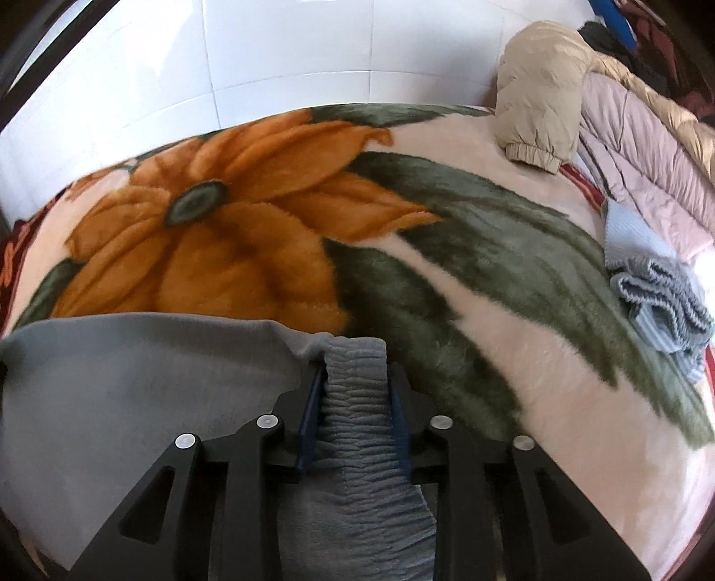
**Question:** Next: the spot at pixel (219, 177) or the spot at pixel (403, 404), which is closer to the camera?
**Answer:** spot at pixel (403, 404)

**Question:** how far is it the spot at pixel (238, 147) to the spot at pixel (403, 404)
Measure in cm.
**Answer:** 36.4

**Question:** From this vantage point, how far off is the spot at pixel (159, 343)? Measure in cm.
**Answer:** 12.2

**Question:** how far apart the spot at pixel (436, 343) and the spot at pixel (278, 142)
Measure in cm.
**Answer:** 31.2

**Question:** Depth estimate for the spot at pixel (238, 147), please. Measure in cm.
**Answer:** 30.1

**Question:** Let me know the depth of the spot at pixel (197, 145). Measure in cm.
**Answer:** 31.2

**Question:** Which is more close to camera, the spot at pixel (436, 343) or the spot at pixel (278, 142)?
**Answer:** spot at pixel (436, 343)

